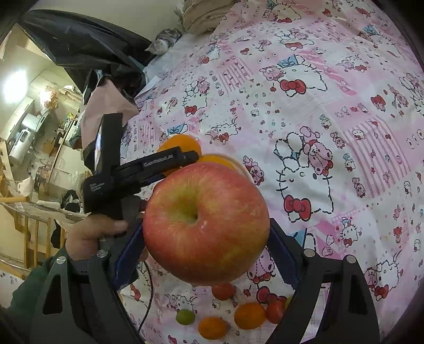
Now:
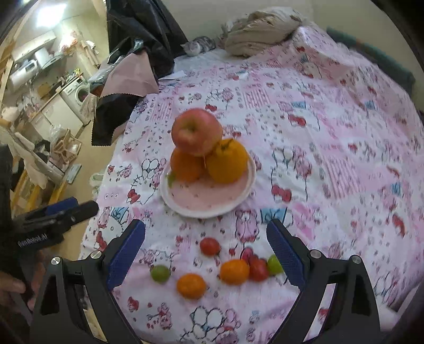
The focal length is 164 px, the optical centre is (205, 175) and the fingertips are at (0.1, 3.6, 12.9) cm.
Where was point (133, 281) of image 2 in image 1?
[167, 322]
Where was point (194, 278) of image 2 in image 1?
[213, 323]
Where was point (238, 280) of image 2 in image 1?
[251, 327]
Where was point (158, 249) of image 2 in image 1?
[179, 293]
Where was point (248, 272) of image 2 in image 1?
[264, 315]
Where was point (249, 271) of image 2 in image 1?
[265, 314]
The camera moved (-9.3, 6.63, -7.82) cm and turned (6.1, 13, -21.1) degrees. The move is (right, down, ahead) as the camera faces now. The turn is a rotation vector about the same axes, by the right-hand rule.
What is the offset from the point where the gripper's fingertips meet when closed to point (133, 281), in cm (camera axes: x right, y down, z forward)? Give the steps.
Same point in image 1: (167, 322)
Lens distortion: too large to triangulate
Estimated depth ≈ 23.9 cm
Right of the camera ≈ -13.5 cm
Down from the camera ≈ 19.9 cm
From the fingertips = (right, down, depth) − fingertips = (-13.5, 19.9, 23.9) − (0.1, 3.6, 12.9) = (-13.6, 16.3, 11.0) cm
Would closing now pinch that exact spot? no
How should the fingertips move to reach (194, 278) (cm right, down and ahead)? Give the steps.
Same point in image 1: (213, 323)
Lens distortion: too large to triangulate
Estimated depth ≈ 21.0 cm
Right of the camera ≈ -1.6 cm
Down from the camera ≈ 15.4 cm
From the fingertips = (right, down, depth) − fingertips = (-1.6, 15.4, 21.0) − (0.1, 3.6, 12.9) = (-1.7, 11.8, 8.1) cm
Would closing now pinch that exact spot? no
